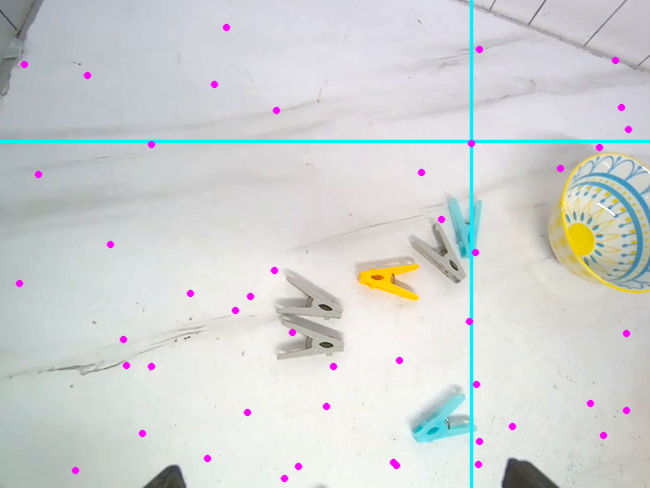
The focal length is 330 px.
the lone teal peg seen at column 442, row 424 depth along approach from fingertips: 14 cm.
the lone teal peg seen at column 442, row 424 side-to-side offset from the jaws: Right by 9 cm.
